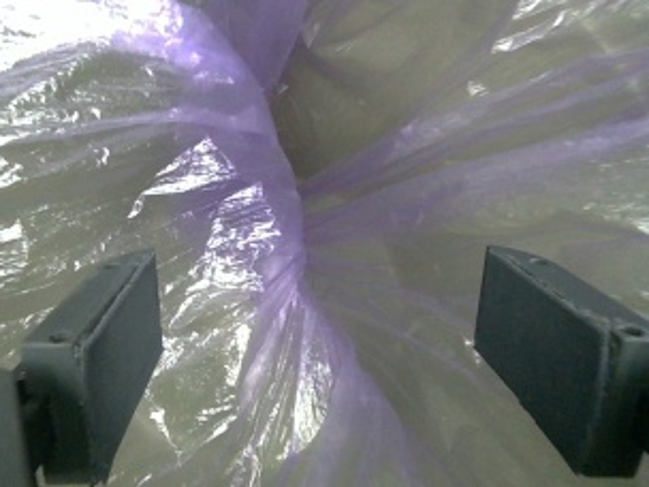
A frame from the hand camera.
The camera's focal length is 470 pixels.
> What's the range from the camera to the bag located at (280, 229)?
The bag located at (280, 229) sits about 12.3 centimeters away.
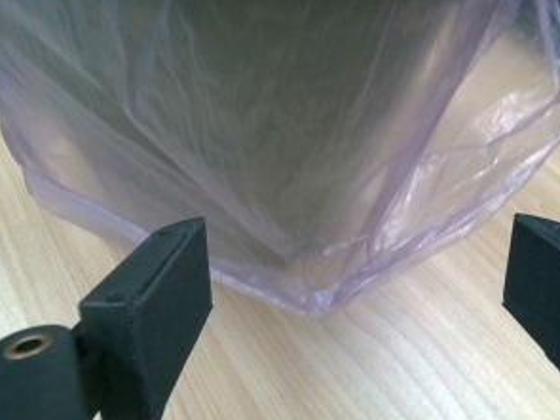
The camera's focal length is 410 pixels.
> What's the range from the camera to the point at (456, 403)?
The point at (456, 403) sits about 21.6 centimeters away.
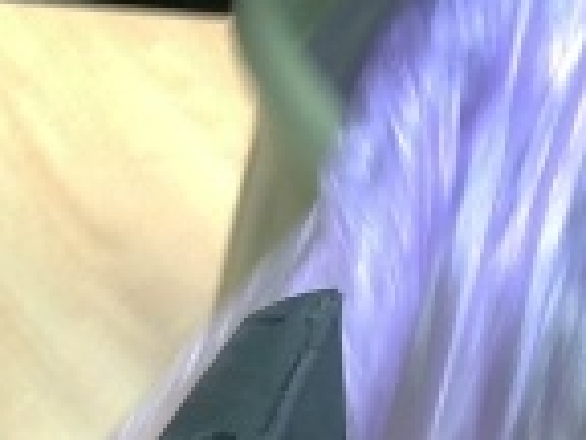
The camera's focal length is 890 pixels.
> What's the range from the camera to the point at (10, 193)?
The point at (10, 193) sits about 43.3 centimeters away.
